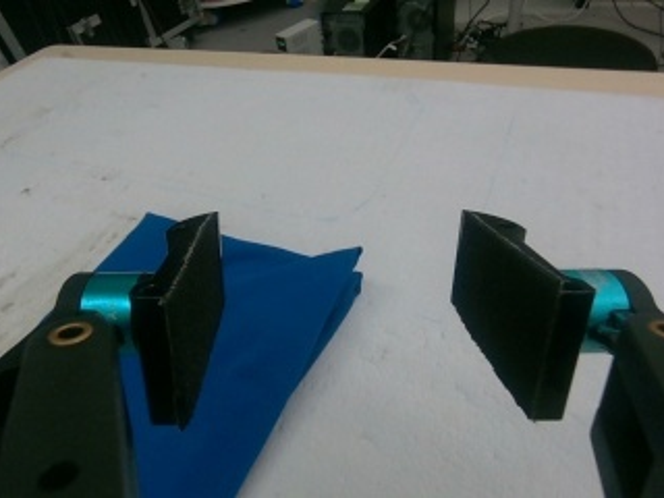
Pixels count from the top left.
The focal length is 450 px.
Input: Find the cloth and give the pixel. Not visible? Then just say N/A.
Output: (270, 289)
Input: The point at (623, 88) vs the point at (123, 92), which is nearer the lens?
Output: The point at (623, 88)
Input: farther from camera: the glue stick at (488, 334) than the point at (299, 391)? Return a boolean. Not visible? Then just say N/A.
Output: N/A
